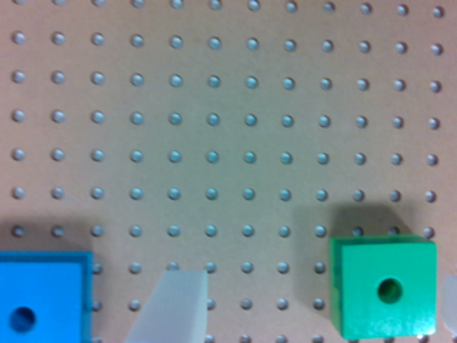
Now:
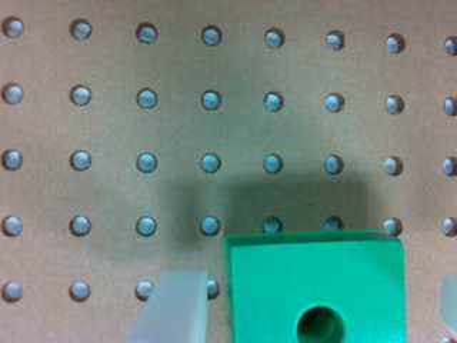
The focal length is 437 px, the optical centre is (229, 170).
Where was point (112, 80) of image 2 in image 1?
[267, 148]
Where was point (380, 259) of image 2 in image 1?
[424, 253]
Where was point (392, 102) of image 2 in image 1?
[430, 157]
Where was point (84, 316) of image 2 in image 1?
[250, 281]
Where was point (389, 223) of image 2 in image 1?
[427, 230]
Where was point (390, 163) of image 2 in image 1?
[428, 194]
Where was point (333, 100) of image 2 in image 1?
[395, 157]
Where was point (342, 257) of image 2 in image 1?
[402, 252]
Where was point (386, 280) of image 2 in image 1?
[426, 265]
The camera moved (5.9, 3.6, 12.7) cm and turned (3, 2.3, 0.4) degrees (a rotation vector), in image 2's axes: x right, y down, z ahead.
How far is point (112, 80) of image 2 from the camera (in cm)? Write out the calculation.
In image 1: (267, 148)
Lens distortion: small
With the camera's turn undone = (267, 148) rotated by (-3, -2.3, -0.4) degrees = (249, 171)
Disparity in x = 249 - 112 = 137 px
Pixels from centre = 249 - 229 = 20 px
Depth = (focal length × move right - pixels from centre × move ahead) / disparity = (437 × 5.9 - 20 × 12.7) / 137 = (2578.3 - 254) / 137 = 2324.3 / 137 = 17.0 cm
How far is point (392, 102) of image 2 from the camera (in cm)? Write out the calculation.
In image 1: (430, 157)
Lens distortion: small
With the camera's turn undone = (430, 157) rotated by (-3, -2.3, -0.4) degrees = (409, 179)
Disparity in y = 179 - 102 = 77 px
Pixels from centre = 179 - 170 = 9 px
Depth = (focal length × move down - pixels from centre × move ahead) / disparity = (437 × 3.6 - 9 × 12.7) / 77 = (1573.2 - 114.3) / 77 = 1458.9 / 77 = 18.9 cm
